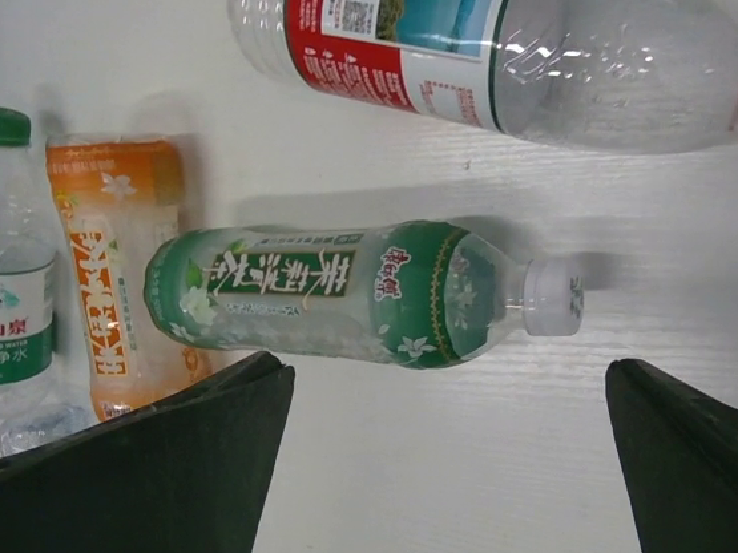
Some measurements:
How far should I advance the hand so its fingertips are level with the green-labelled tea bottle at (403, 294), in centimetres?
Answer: 6.2 cm
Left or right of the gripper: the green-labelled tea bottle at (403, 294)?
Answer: left
